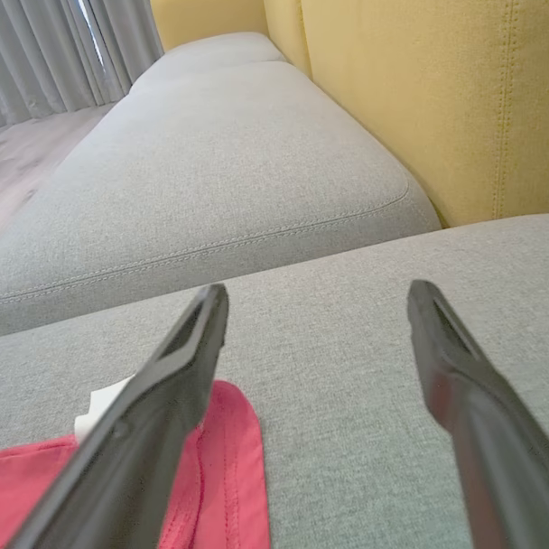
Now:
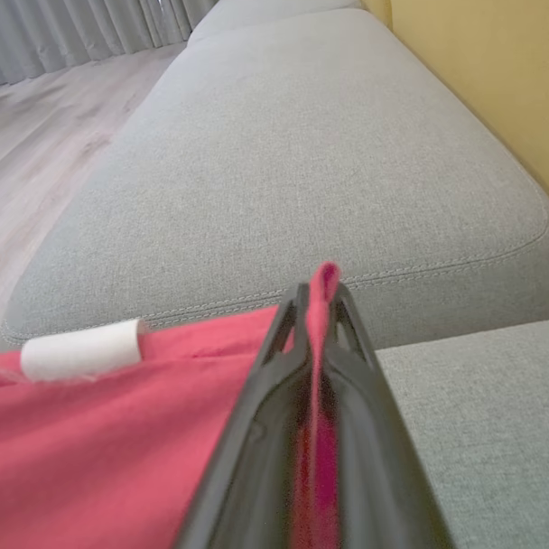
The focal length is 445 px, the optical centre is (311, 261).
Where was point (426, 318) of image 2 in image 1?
hidden
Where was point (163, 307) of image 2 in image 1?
[107, 265]
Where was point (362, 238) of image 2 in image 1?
[268, 205]
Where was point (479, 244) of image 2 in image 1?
[356, 204]
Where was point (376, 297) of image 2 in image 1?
[279, 246]
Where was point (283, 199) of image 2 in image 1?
[206, 184]
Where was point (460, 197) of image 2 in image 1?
[343, 175]
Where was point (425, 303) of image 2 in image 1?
[318, 249]
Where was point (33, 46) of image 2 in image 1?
out of view
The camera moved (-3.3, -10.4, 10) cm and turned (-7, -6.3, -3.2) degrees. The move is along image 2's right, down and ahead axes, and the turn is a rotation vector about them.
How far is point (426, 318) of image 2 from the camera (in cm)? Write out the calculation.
In image 1: hidden, so can't triangulate
Depth ≈ 36.8 cm
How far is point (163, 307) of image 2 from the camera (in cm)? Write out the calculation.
In image 1: (107, 265)
Lens distortion: small
Corrected for the turn = (107, 265) rotated by (7, 6.3, 3.2) degrees = (164, 202)
Shift in y = 202 - 307 = -105 px
Pixels from centre = 202 - 261 = -59 px
Depth = (focal length · move down - pixels from centre · move ahead) / shift = (445 · (-10.4) - (-59) · 10) / (-105) = (-4628 - (-590)) / (-105) = -4038 / (-105) = 38.5 cm
